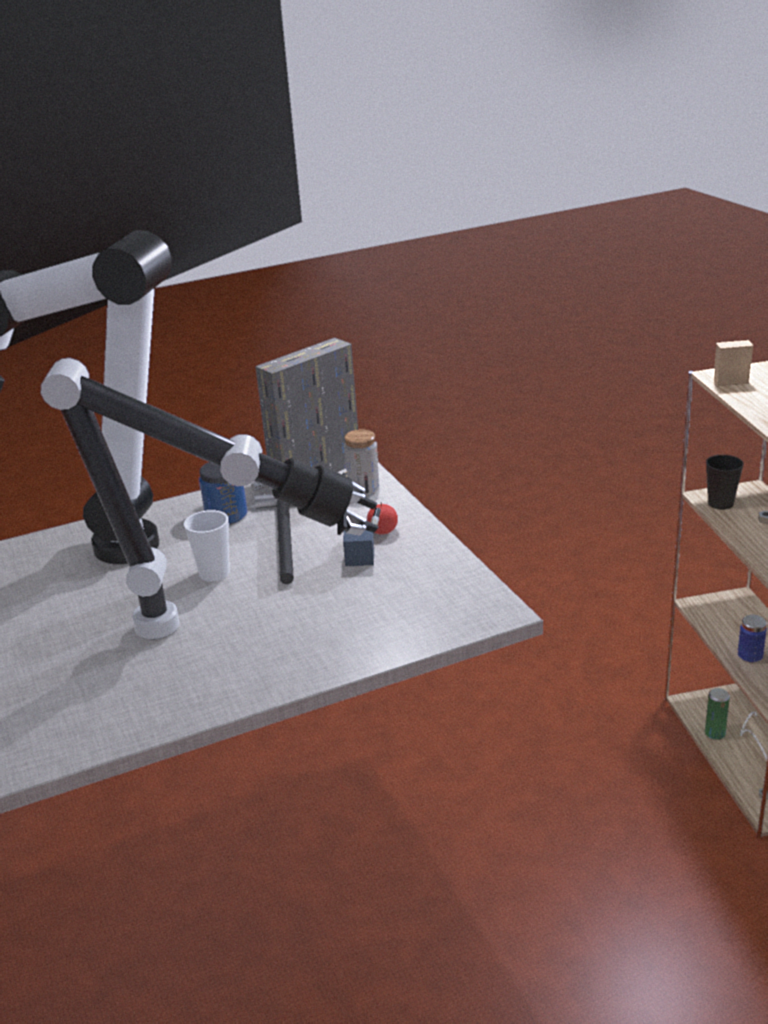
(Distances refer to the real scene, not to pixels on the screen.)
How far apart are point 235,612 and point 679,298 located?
450.3cm

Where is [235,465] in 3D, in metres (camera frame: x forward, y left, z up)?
(1.697, 0.223, 0.070)

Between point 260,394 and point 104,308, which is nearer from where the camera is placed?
point 260,394

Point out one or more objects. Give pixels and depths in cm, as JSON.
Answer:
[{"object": "cup", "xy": [209, 543], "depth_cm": 199.3}]

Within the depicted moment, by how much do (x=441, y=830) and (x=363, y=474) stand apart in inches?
38.41

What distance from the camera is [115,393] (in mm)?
1696

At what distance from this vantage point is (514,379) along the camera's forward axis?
508.2cm

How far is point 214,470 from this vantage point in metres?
2.190

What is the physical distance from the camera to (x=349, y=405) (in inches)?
92.32

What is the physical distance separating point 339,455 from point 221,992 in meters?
1.147

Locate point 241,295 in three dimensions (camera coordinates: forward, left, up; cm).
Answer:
(636.8, 80.3, 122.0)

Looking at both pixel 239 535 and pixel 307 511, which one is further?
pixel 239 535

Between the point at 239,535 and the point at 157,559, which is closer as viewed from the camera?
the point at 157,559

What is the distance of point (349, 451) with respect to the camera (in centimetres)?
223.9

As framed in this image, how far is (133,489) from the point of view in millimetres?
2075

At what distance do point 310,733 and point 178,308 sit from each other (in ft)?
12.258

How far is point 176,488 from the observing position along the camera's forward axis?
435.9 centimetres

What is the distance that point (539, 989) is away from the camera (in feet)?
7.599
